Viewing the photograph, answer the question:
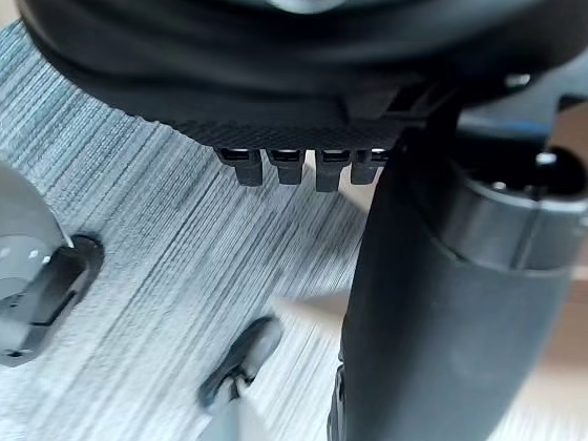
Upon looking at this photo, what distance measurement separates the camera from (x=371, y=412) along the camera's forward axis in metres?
0.059

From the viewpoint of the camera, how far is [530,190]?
40mm

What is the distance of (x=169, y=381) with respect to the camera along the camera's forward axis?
0.525m

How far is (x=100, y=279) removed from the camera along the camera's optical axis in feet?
1.654

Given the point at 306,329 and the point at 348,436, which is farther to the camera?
the point at 306,329

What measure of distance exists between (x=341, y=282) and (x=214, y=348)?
278mm

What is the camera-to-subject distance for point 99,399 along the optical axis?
1.614 feet

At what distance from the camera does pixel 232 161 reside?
122 mm

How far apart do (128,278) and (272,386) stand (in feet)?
1.059

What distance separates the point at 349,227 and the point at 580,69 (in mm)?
629

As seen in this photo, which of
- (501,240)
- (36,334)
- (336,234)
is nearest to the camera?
(501,240)

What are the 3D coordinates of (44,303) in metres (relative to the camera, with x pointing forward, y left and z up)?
(0.185, 0.143, -0.048)

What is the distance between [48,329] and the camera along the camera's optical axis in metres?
0.220

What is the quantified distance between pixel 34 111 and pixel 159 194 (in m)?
0.208

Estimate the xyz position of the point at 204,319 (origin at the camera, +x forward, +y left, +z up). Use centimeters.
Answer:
(55.1, 15.7, -17.5)

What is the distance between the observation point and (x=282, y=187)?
2.031 ft

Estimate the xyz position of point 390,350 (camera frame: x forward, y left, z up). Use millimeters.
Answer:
(53, -17, -23)

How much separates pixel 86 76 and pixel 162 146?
543 millimetres

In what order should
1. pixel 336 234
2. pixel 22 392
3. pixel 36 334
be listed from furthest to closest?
pixel 336 234
pixel 22 392
pixel 36 334

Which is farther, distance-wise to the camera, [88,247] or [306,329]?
[306,329]

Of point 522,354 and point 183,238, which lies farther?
point 183,238

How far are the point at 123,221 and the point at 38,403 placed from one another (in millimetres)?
297

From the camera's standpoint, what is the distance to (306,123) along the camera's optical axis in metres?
0.064
